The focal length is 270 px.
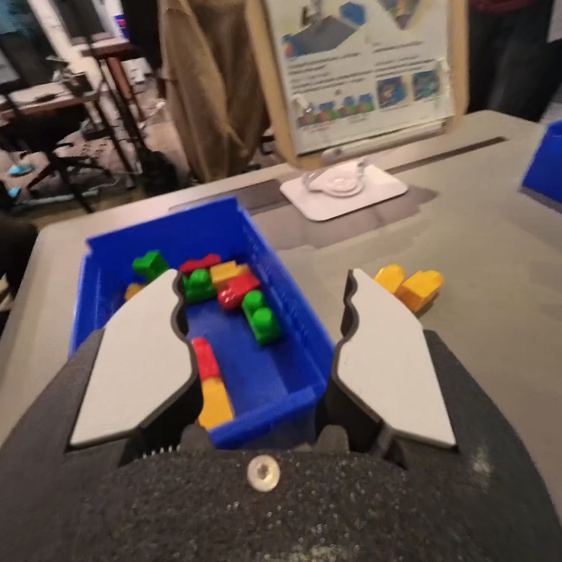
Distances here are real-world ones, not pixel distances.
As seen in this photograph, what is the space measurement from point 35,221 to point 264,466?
277.6 cm

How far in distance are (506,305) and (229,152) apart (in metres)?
1.365

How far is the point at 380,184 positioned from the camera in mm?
573

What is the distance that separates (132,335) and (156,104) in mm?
4673

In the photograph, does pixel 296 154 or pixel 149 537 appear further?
pixel 296 154

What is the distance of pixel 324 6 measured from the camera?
35.7 cm

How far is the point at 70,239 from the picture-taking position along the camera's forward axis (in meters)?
0.515

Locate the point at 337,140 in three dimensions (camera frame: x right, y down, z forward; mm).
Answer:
(83, -207, 405)

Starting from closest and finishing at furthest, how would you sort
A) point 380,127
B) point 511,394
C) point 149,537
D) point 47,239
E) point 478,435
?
point 149,537 < point 478,435 < point 511,394 < point 380,127 < point 47,239

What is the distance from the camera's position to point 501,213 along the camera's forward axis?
0.489 metres

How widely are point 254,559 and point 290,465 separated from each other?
0.014m

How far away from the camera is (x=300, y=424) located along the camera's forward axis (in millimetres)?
271

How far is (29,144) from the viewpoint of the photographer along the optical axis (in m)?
1.848

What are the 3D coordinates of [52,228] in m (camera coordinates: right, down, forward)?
(-0.491, -0.110, 0.547)

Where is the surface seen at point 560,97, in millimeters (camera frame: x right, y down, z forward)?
(2670, -1751, 2746)

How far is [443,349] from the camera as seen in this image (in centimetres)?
8.3

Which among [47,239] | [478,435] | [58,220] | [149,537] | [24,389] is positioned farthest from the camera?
[58,220]

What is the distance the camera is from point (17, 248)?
0.870 metres

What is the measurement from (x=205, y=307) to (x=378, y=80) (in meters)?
0.415

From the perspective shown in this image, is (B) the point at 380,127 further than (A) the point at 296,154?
Yes

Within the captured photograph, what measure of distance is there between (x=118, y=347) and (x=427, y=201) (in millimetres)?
582

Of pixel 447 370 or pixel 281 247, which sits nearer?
pixel 447 370

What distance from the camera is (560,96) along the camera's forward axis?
276.6cm
